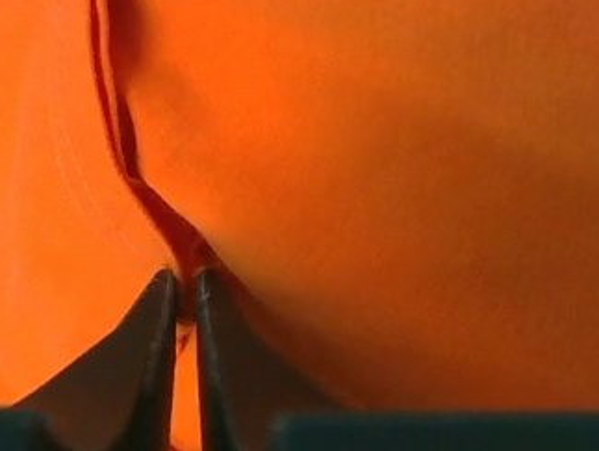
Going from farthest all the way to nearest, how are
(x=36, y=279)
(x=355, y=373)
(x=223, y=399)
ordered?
(x=36, y=279) > (x=355, y=373) > (x=223, y=399)

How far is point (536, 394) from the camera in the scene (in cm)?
11.1

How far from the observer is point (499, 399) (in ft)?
0.375

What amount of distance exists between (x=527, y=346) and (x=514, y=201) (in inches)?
0.84

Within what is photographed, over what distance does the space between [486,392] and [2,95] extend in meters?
0.136

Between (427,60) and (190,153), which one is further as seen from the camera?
(190,153)

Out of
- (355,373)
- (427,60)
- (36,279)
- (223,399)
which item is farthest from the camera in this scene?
(36,279)

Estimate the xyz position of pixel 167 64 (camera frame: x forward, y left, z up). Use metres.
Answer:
(0.139, 0.026, 0.031)

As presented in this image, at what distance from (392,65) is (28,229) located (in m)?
0.108

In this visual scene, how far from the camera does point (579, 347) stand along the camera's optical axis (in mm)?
105

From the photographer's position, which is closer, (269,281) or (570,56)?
(570,56)

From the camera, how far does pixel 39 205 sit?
171 mm

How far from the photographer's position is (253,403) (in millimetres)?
83

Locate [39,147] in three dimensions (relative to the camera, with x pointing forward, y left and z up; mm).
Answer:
(165, 61, 18)

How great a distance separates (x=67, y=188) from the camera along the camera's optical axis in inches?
6.29

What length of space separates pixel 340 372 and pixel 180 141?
51 mm

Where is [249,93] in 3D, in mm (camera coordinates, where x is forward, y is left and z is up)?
(130, 9, 24)

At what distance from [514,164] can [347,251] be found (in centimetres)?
3.1

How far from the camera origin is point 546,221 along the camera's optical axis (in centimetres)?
10.3

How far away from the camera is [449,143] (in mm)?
108

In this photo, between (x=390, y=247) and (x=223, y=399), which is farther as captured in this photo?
(x=390, y=247)

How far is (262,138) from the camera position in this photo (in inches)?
5.08

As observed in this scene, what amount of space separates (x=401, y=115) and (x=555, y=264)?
0.030m
